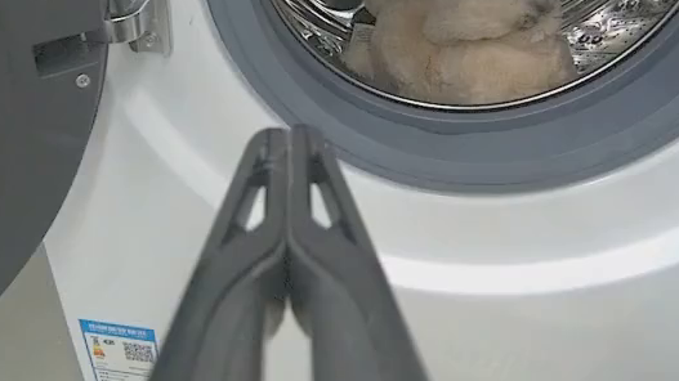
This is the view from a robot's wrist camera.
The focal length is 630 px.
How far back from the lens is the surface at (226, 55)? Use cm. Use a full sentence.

Along the camera's viewing axis, the surface at (226, 55) is 39.5 centimetres out.

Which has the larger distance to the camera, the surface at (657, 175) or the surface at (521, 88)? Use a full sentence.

Of the surface at (657, 175) and the surface at (521, 88), the camera is farther from the surface at (521, 88).

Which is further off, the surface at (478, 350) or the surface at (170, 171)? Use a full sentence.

Between the surface at (478, 350) and the surface at (170, 171), the one lying at greater depth is the surface at (478, 350).

